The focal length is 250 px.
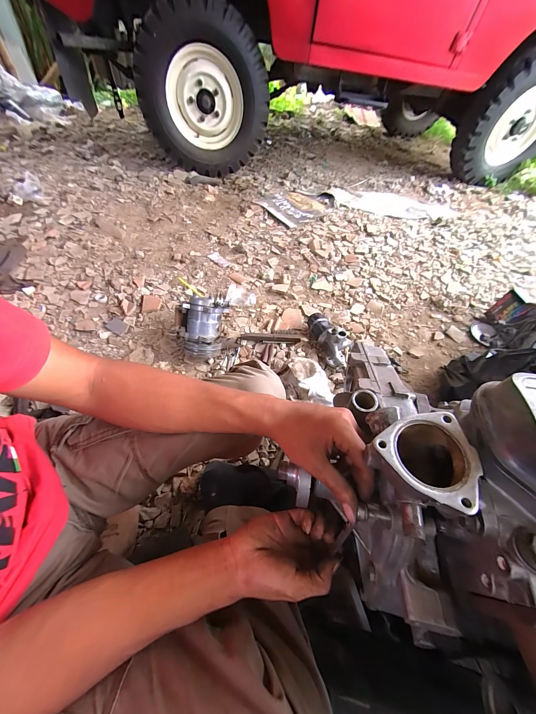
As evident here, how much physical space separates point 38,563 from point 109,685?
15.1 centimetres

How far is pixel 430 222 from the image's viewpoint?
165.6 cm

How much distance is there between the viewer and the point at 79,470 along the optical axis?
34.7 centimetres

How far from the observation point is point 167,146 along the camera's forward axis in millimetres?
1677

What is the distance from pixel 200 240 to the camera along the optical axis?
134.6 cm

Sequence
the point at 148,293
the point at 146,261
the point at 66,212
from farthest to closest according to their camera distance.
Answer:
1. the point at 66,212
2. the point at 146,261
3. the point at 148,293

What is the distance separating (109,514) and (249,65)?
6.778 ft

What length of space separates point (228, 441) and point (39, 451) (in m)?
0.259

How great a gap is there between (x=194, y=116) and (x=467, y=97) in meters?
1.860

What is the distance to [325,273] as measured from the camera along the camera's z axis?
126.4 centimetres

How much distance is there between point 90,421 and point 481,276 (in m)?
1.768

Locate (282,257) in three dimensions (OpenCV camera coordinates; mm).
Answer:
(77, -527, 1325)

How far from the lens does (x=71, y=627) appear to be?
245mm

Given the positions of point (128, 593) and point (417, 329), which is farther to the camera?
point (417, 329)

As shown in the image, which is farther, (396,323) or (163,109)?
(163,109)

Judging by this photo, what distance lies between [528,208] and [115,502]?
2936 millimetres

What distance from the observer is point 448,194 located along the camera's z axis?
1931 mm

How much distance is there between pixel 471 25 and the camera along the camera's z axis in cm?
141.3

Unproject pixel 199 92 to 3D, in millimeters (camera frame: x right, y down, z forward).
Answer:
(-408, -1573, 1488)

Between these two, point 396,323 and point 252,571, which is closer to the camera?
point 252,571

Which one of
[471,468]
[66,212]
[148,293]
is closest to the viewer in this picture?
[471,468]

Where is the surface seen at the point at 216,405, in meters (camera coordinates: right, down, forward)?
(-0.059, 0.056, 0.287)

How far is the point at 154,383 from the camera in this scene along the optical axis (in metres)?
0.298
